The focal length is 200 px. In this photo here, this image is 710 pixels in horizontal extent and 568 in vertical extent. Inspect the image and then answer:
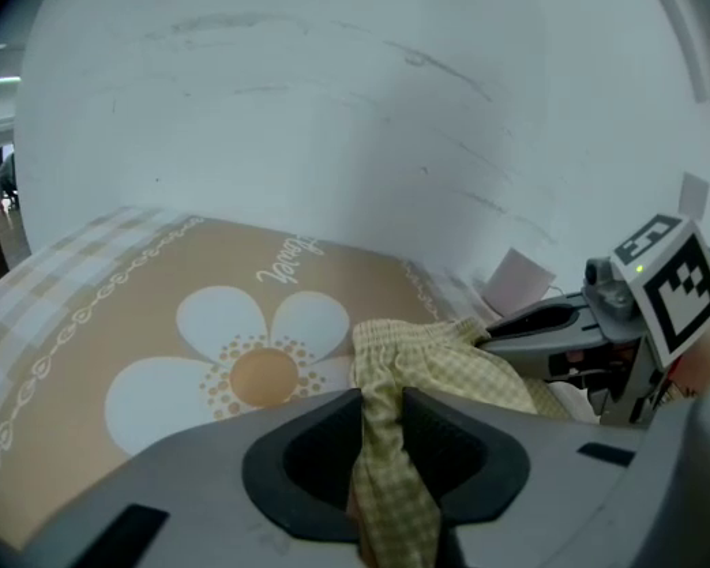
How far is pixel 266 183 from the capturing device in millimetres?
259

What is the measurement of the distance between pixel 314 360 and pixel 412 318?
0.112 metres

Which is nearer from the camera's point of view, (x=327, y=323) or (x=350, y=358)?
(x=350, y=358)

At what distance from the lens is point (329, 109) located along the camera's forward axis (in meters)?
0.216

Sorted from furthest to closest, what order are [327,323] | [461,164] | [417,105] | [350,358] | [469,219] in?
1. [469,219]
2. [461,164]
3. [417,105]
4. [327,323]
5. [350,358]

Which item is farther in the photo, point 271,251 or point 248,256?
point 271,251

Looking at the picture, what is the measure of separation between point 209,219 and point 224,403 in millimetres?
276

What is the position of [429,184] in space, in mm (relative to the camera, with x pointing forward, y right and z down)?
(271, 106, -146)

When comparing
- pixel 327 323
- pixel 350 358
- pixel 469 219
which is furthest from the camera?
pixel 469 219

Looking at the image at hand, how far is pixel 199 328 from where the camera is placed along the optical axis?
12.5cm

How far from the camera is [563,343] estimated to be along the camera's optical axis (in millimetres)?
97

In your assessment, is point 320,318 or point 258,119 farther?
point 258,119

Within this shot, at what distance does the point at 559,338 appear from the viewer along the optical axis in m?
0.102

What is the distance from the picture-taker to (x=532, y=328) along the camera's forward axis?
0.151 meters

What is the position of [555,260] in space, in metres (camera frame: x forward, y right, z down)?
(0.350, 0.459, -0.060)

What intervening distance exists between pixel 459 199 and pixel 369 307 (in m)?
0.229

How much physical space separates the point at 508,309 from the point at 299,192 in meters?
0.342

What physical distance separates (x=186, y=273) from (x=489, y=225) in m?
0.423

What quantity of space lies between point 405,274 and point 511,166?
252 mm

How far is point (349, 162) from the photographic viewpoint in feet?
0.830

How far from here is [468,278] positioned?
0.342m

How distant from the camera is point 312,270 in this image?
22.9cm

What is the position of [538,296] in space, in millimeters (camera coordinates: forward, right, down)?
(227, 259, 15)
